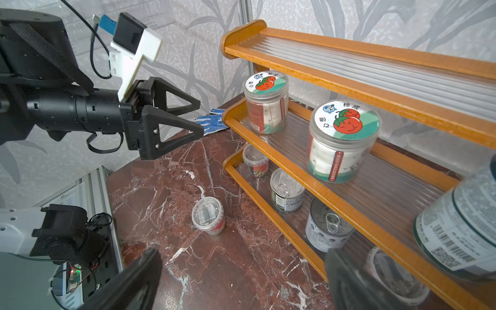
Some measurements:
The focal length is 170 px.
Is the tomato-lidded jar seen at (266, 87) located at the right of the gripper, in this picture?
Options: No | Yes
Yes
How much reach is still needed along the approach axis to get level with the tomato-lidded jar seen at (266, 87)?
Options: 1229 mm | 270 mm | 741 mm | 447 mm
270 mm
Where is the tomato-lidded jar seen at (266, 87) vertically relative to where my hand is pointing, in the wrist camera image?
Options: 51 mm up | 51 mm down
51 mm up
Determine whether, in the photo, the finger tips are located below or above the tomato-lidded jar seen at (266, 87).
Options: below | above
below
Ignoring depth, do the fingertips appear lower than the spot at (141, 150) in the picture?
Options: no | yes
yes
